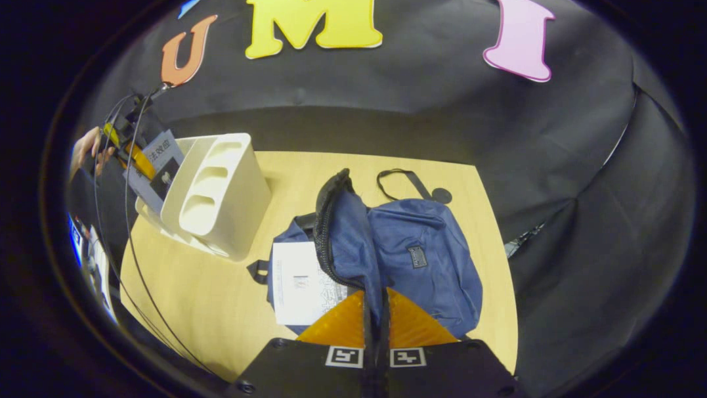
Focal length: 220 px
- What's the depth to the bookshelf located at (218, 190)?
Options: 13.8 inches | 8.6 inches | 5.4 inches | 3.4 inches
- 13.8 inches
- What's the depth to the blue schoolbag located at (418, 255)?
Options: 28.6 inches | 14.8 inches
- 14.8 inches
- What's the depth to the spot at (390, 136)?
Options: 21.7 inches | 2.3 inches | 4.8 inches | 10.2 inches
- 21.7 inches
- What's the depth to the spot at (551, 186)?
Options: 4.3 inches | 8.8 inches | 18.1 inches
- 18.1 inches
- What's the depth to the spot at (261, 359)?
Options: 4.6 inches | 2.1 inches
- 2.1 inches
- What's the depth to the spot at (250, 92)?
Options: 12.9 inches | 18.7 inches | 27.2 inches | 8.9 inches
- 18.7 inches
